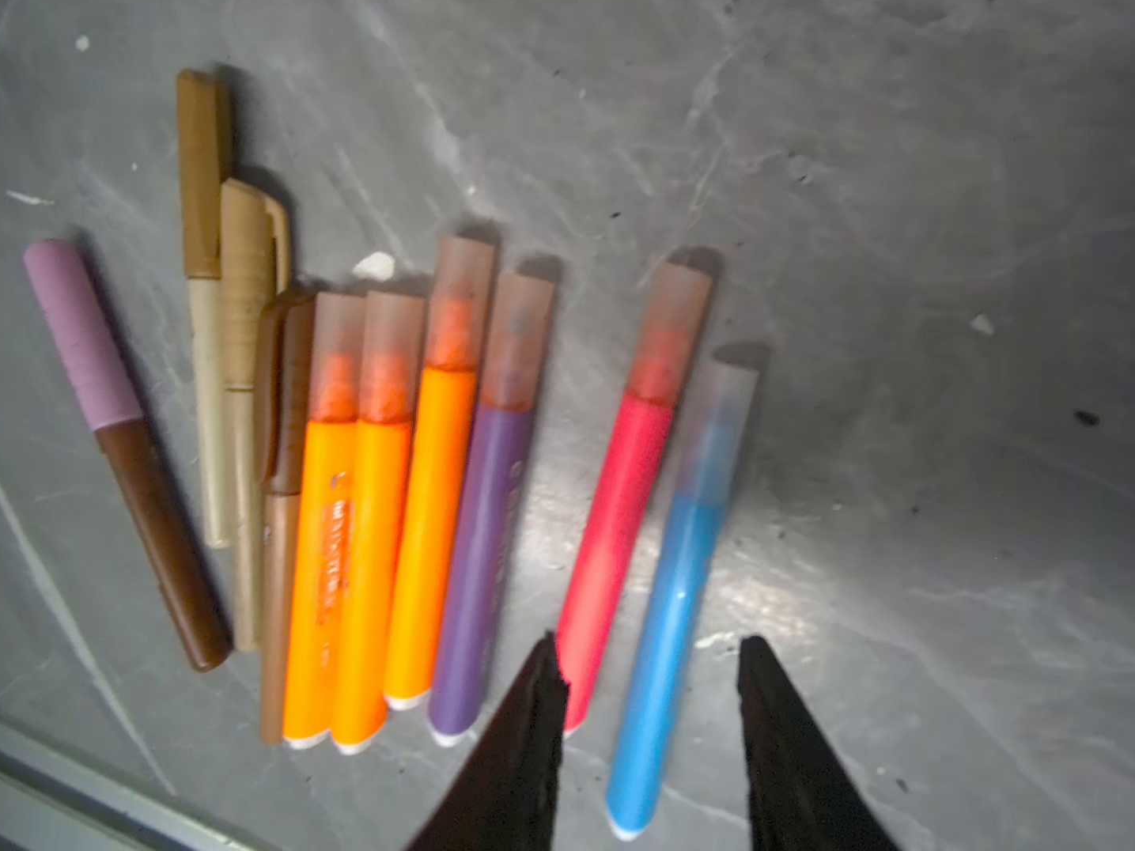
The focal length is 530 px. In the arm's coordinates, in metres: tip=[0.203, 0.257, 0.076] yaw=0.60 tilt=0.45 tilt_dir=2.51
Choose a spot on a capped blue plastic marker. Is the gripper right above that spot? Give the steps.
Capped blue plastic marker: pixel (661, 608)
Where the gripper would land: (670, 546)
Gap right in the picture ≈ -0.002 m
Gap up in the picture ≈ -0.017 m
Picture right, in the arm's axes = (cos(yaw), sin(yaw)) = (cos(0.60), sin(0.60)) = (0.825, 0.565)
Picture up, in the arm's axes = (-sin(yaw), cos(yaw)) = (-0.565, 0.825)
Move = gap right * picture right + gap up * picture up = -0.002 * (0.825, 0.565) + (-0.017) * (-0.565, 0.825) = (0.008, -0.015) m
New position = tip + move = (0.203, 0.257) + (0.008, -0.015) = (0.211, 0.242) m
Length of the move = sqrt(0.008^2 + (-0.015)^2) = 0.017 m
Lined up (within 0.02 m)? 0.017 < 0.02, so yes
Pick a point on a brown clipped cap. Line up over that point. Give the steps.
Brown clipped cap: pixel (284, 387)
Where the gripper would land: (670, 546)
Gap right in the picture ≈ -0.113 m
Gap up in the picture ≈ 0.041 m
Picture right, in the arm's axes = (cos(yaw), sin(yaw)) = (cos(0.60), sin(0.60)) = (0.825, 0.565)
Picture up, in the arm's axes = (-sin(yaw), cos(yaw)) = (-0.565, 0.825)
Move = gap right * picture right + gap up * picture up = -0.113 * (0.825, 0.565) + 0.041 * (-0.565, 0.825) = (-0.116, -0.030) m
New position = tip + move = (0.203, 0.257) + (-0.116, -0.030) = (0.087, 0.227) m
Length of the move = sqrt((-0.116)^2 + (-0.030)^2) = 0.120 m
Lined up already (within 0.02 m)? 0.120 >= 0.02, so no
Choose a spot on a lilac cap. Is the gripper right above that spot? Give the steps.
Lilac cap: pixel (70, 322)
Where the gripper would land: (670, 546)
Gap right in the picture ≈ -0.187 m
Gap up in the picture ≈ 0.059 m
Picture right, in the arm's axes = (cos(yaw), sin(yaw)) = (cos(0.60), sin(0.60)) = (0.825, 0.565)
Picture up, in the arm's axes = (-sin(yaw), cos(yaw)) = (-0.565, 0.825)
Move = gap right * picture right + gap up * picture up = -0.187 * (0.825, 0.565) + 0.059 * (-0.565, 0.825) = (-0.188, -0.057) m
New position = tip + move = (0.203, 0.257) + (-0.188, -0.057) = (0.015, 0.200) m
Length of the move = sqrt((-0.188)^2 + (-0.057)^2) = 0.196 m
Lined up (within 0.02 m)? 0.196 >= 0.02, so no
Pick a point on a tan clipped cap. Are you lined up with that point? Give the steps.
Tan clipped cap: pixel (246, 288)
Where the gripper would land: (670, 546)
Gap right in the picture ≈ -0.125 m
Gap up in the picture ≈ 0.069 m
Picture right, in the arm's axes = (cos(yaw), sin(yaw)) = (cos(0.60), sin(0.60)) = (0.825, 0.565)
Picture up, in the arm's axes = (-sin(yaw), cos(yaw)) = (-0.565, 0.825)
Move = gap right * picture right + gap up * picture up = -0.125 * (0.825, 0.565) + 0.069 * (-0.565, 0.825) = (-0.142, -0.014) m
New position = tip + move = (0.203, 0.257) + (-0.142, -0.014) = (0.061, 0.243) m
Length of the move = sqrt((-0.142)^2 + (-0.014)^2) = 0.143 m
Lined up (within 0.02 m)? 0.143 >= 0.02, so no
